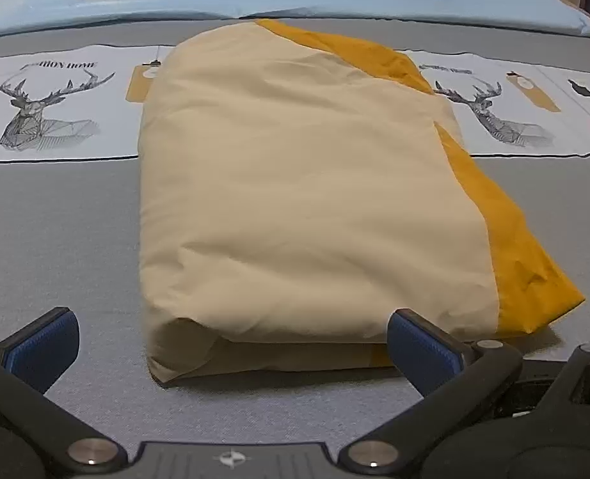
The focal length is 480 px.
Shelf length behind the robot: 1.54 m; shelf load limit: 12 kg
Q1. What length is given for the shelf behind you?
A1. 1.54 m

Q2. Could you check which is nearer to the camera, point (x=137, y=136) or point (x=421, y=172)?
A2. point (x=421, y=172)

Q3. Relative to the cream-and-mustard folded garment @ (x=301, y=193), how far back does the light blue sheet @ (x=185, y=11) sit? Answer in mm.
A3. 491

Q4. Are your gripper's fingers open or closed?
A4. Open

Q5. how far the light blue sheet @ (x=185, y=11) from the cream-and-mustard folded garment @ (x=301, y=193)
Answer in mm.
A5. 670

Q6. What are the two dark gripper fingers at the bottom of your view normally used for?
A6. They are used for gripping and picking up objects.

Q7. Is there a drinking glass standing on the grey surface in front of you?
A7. No, there is no drinking glass on the grey surface.

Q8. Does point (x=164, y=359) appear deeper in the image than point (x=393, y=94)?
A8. No

